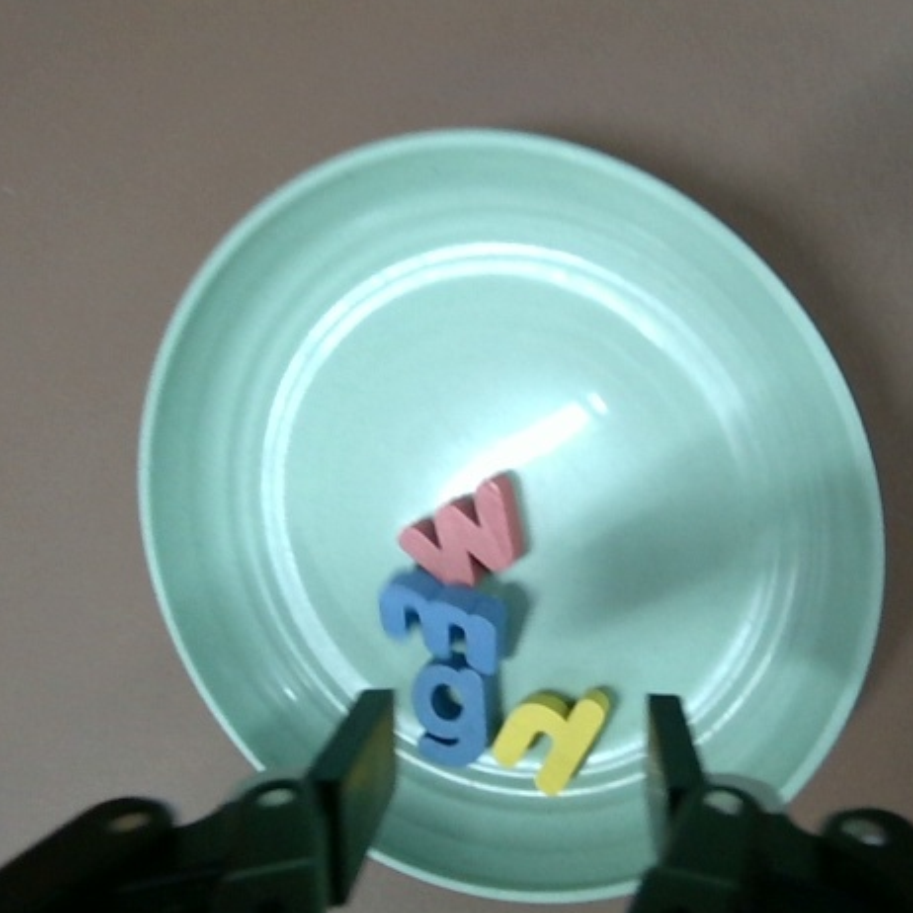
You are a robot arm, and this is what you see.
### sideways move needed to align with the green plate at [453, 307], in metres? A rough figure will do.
0.02 metres left.

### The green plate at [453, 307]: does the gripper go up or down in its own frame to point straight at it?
Up.

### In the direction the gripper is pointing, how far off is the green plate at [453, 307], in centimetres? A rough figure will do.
5 centimetres.

